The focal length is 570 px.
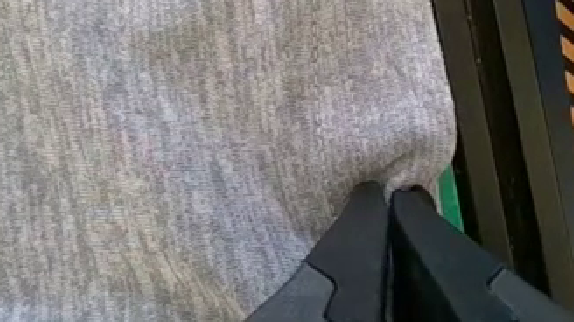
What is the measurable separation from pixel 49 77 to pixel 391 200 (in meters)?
0.07

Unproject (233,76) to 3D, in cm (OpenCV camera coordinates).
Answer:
(-1.1, -1.7, 11.6)

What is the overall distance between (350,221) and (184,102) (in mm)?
47

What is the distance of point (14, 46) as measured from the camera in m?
0.12

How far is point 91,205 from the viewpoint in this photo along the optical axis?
0.384 ft

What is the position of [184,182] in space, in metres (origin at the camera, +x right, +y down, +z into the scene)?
(-0.021, 0.004, 0.117)

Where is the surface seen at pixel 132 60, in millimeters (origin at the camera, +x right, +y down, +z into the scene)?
(-31, -21, 116)

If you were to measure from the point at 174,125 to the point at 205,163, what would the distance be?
0.033 feet

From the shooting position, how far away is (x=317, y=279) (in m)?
0.07

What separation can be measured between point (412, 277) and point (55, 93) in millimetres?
80

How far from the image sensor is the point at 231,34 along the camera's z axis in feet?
0.38

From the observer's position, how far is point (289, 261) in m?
0.12

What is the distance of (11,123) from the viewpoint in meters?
0.12

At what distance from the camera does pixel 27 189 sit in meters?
0.12

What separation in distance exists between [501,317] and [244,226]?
64mm

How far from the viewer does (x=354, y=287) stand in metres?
0.07

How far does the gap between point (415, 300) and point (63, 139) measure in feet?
0.25

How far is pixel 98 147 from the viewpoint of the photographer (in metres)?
0.12
